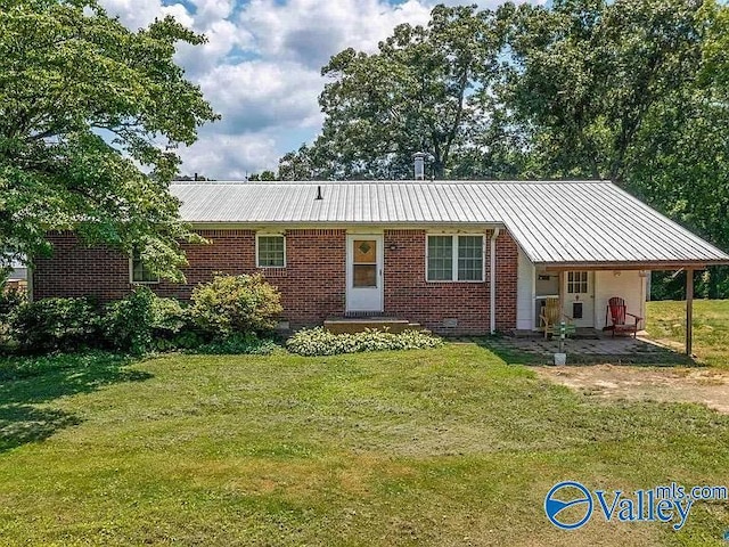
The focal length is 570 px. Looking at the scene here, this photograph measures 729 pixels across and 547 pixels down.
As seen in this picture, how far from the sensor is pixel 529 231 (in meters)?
12.0

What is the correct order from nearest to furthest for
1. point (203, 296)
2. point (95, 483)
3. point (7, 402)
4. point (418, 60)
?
point (95, 483)
point (7, 402)
point (203, 296)
point (418, 60)

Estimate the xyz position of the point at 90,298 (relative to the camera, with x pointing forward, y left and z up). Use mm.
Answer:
(12320, 5944, -531)

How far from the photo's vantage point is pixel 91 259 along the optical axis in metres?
13.0

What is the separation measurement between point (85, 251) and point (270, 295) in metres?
4.65

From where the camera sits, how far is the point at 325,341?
37.0ft

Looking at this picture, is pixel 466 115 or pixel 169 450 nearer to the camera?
pixel 169 450

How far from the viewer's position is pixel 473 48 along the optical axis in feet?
88.3

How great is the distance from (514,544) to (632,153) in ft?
80.0

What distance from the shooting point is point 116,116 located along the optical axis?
9.40m

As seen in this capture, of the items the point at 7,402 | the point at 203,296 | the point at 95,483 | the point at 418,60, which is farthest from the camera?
the point at 418,60

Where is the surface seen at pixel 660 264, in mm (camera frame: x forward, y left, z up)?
(10508, -5470, 158)

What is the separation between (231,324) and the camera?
456 inches

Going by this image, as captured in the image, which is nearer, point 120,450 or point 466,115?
point 120,450

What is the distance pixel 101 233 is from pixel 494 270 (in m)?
8.29

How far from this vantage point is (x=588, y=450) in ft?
18.5

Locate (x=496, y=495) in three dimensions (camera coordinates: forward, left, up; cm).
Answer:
(466, -108, -182)

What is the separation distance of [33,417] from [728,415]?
8.40 metres

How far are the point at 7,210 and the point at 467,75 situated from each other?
24.1m

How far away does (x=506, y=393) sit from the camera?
7812 mm

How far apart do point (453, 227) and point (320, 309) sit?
11.7 feet

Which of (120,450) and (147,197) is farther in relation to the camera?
(147,197)

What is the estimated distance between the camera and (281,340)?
40.2ft
